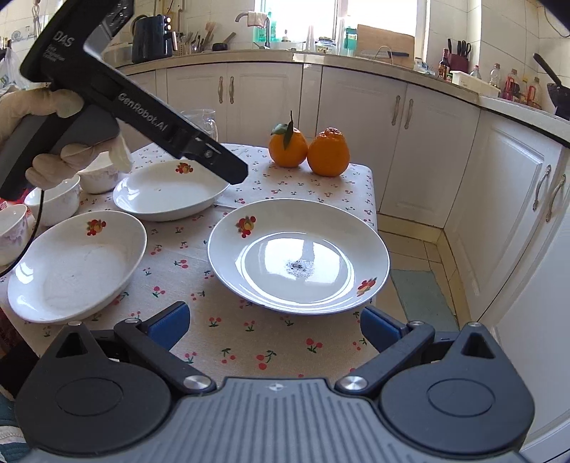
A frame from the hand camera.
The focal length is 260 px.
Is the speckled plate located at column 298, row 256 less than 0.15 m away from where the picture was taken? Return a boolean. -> false
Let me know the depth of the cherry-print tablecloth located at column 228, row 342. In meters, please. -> 0.201 m
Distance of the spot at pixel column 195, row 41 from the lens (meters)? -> 1.320 m
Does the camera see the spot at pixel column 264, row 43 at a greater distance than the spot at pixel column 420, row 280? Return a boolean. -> true
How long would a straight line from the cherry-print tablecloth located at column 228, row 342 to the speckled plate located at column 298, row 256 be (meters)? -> 0.124 m
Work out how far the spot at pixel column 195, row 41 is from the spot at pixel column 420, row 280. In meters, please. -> 1.926 m
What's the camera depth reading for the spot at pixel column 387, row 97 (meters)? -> 0.950 m
